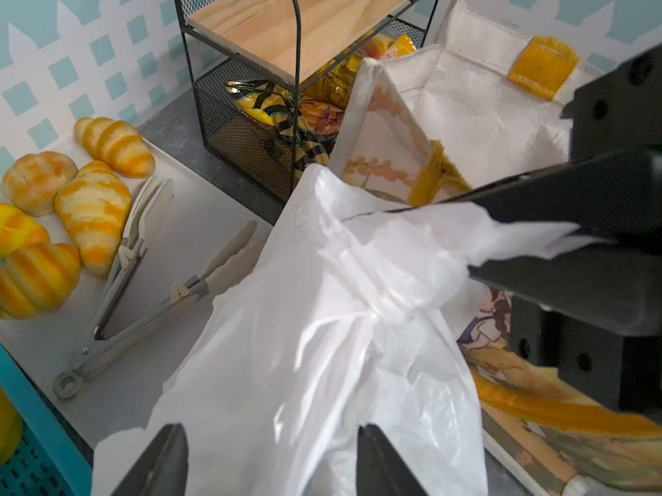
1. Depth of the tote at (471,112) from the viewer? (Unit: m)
0.344 metres
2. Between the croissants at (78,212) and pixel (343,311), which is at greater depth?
the croissants at (78,212)
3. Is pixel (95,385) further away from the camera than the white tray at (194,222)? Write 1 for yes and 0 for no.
0
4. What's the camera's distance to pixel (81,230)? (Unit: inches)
13.7 inches
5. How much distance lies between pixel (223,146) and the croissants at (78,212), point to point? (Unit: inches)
7.5 inches
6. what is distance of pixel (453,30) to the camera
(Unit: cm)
30.3 centimetres
